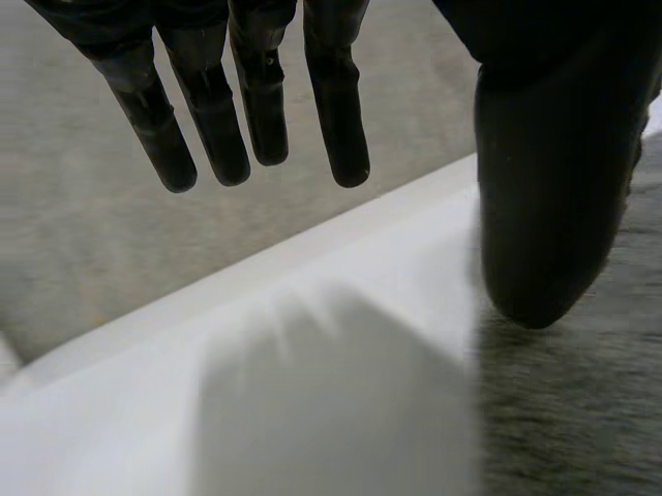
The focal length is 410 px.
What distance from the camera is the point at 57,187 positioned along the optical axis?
425 mm

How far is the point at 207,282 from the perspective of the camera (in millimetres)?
432

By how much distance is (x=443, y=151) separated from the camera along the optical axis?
1.713 ft

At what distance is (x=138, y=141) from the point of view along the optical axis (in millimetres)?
436

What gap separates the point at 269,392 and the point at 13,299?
16.15 inches

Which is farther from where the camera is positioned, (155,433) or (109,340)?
(109,340)

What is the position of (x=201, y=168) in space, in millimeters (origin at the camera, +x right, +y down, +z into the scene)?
(-147, -93, 455)

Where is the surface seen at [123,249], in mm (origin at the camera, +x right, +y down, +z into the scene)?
(-232, -2, 450)

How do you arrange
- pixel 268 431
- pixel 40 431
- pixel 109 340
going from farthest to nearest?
pixel 109 340
pixel 40 431
pixel 268 431

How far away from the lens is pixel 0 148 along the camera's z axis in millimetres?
407

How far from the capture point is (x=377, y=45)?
48.0 centimetres

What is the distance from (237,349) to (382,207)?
0.26 meters

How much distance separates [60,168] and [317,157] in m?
0.28

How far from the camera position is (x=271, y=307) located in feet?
0.86

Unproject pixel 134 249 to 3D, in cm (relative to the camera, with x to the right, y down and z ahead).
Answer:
(-22.1, -0.2, 45.3)

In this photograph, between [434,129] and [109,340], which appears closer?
[109,340]

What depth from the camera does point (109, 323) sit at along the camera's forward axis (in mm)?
444

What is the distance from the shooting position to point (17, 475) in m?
0.19

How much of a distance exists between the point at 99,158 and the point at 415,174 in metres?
0.36

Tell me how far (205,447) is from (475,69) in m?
0.53

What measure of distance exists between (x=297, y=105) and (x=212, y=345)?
12.73 inches

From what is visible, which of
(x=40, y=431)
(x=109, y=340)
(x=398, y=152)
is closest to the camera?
(x=40, y=431)

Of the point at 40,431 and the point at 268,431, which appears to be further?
the point at 40,431
